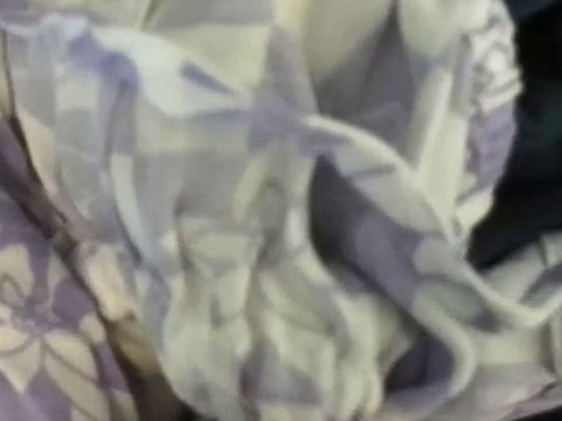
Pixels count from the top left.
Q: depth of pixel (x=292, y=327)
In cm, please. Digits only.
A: 12.6
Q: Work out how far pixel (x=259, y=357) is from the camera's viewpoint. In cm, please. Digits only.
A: 12.5
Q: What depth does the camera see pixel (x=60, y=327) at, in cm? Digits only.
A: 14.6
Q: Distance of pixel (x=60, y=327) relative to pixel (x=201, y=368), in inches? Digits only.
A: 1.2
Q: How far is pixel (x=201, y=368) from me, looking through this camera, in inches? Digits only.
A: 4.9
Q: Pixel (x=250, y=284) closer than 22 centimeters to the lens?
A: yes
